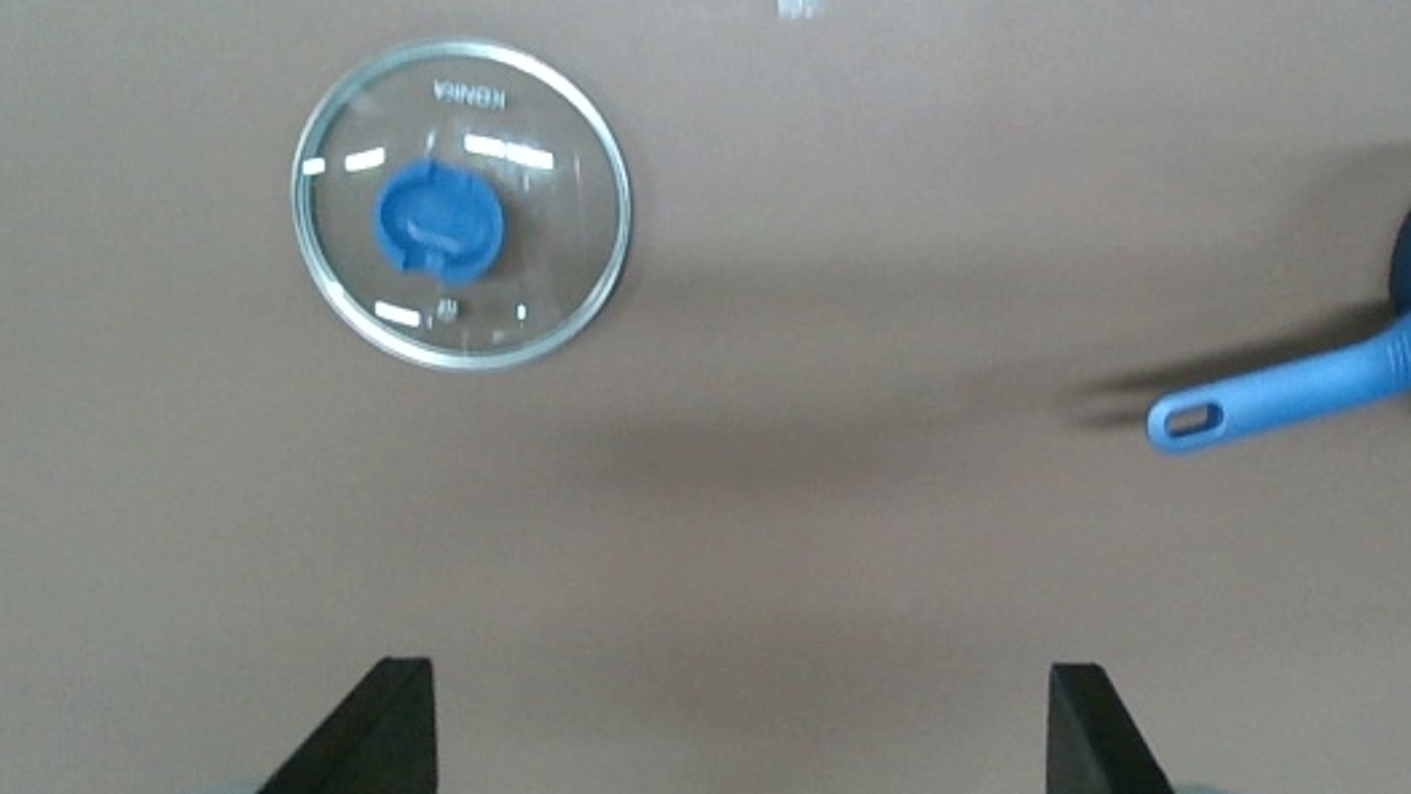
How wide is the blue knob where the fingers would close on it?
[A] 6 cm
[B] 3 cm
[C] 2 cm
=> [A] 6 cm
